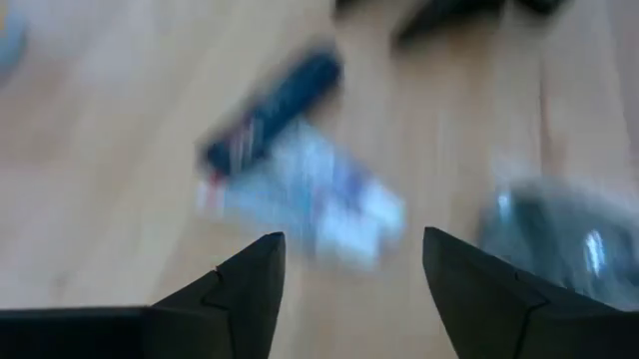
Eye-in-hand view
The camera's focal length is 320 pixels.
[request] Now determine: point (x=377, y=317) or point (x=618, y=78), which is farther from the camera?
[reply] That would be point (x=618, y=78).
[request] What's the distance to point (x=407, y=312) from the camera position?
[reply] Approximately 15.9 centimetres.
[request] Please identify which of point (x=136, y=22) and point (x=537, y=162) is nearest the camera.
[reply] Point (x=537, y=162) is closer to the camera.
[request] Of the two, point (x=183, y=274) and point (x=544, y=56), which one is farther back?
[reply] Point (x=544, y=56) sits farther back.
